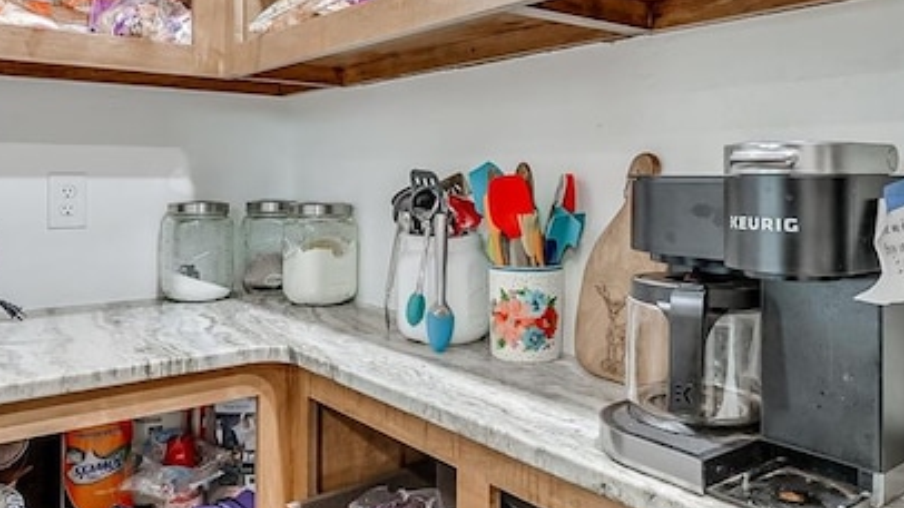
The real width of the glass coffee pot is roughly 15.2cm.
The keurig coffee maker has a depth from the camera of 87.0cm.
